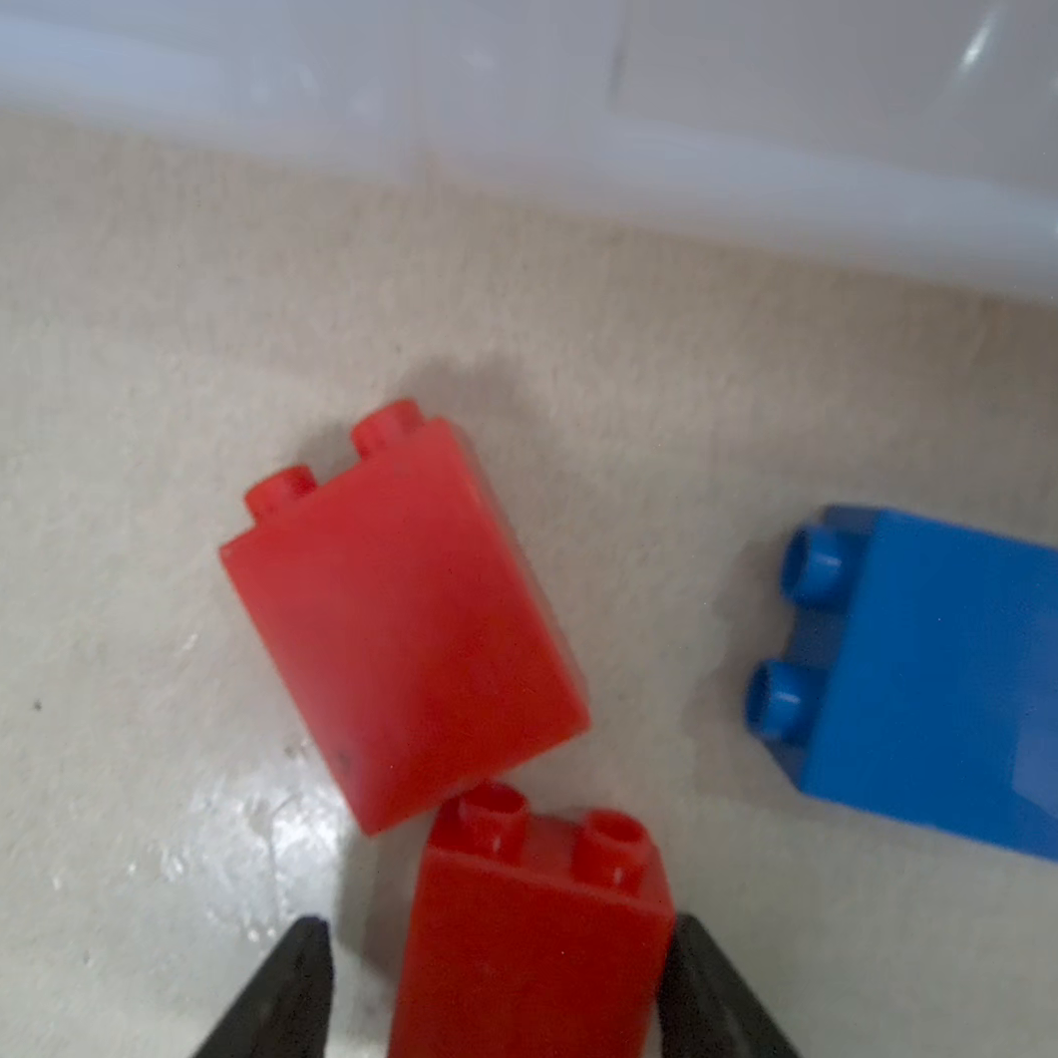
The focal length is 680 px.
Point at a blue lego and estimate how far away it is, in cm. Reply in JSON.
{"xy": [987, 687], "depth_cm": 7.4}
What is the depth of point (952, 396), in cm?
8.5
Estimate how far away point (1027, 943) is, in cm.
9.3
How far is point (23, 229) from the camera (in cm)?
9.4
